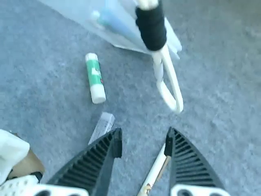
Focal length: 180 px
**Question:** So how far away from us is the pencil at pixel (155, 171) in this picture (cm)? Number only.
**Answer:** 22.0

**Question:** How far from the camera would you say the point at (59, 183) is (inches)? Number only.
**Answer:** 3.0

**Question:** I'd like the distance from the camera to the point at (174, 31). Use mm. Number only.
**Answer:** 329

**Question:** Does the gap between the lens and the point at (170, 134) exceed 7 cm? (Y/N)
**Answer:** Y

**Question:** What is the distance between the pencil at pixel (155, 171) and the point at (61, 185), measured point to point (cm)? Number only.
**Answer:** 16.3

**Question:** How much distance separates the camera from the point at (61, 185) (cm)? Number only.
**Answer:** 7.6

